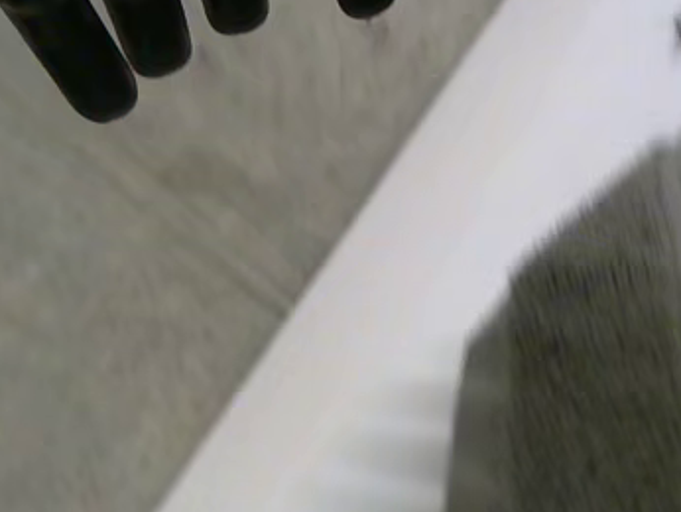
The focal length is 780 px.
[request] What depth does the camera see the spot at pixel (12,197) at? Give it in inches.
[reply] 17.8in
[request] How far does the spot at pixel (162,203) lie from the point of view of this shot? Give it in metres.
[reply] 0.495m
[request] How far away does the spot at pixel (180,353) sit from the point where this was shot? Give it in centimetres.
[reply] 48.5cm
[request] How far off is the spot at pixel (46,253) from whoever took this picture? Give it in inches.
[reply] 18.0in
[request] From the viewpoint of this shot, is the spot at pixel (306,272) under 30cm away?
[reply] no
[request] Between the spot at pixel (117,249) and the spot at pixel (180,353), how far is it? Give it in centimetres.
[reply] 7.5cm
